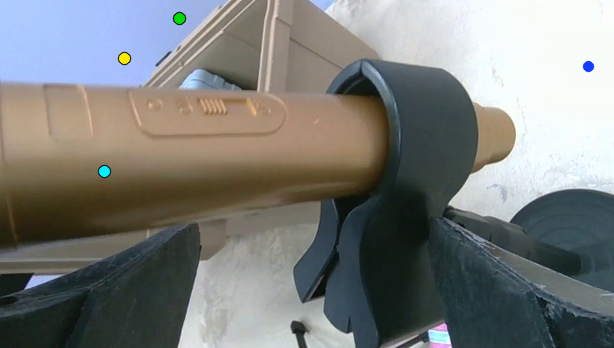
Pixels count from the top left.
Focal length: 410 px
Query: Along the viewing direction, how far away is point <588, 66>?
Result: 31.1 cm
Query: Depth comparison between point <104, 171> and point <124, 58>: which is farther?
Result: point <124, 58>
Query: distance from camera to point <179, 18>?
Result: 64.1 cm
